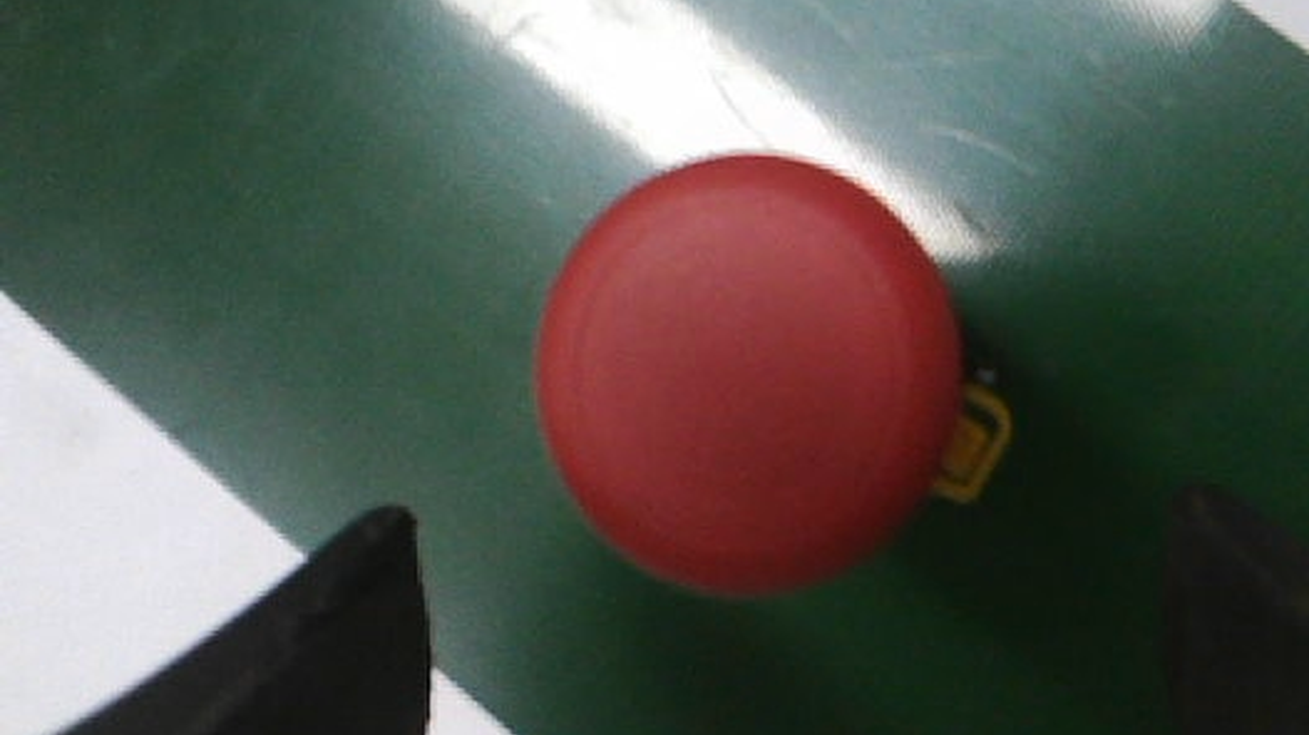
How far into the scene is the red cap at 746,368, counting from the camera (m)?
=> About 0.111 m
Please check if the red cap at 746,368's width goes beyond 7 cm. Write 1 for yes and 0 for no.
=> 0
